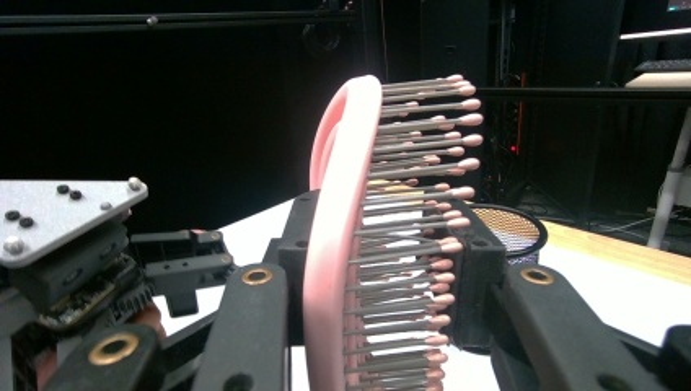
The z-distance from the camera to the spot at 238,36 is 1.18m.
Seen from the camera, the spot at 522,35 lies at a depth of 1.76m.
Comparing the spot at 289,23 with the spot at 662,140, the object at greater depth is the spot at 662,140.
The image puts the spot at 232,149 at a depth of 1.27m.
